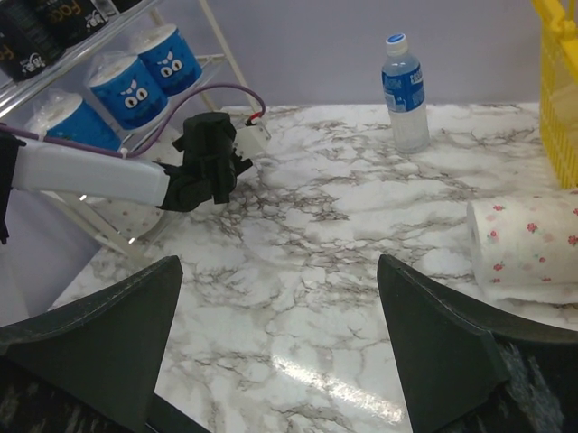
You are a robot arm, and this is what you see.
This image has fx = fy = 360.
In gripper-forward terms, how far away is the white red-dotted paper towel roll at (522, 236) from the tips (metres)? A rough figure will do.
About 0.15 metres.

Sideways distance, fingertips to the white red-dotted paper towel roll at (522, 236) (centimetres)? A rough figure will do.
Right by 26 centimetres.

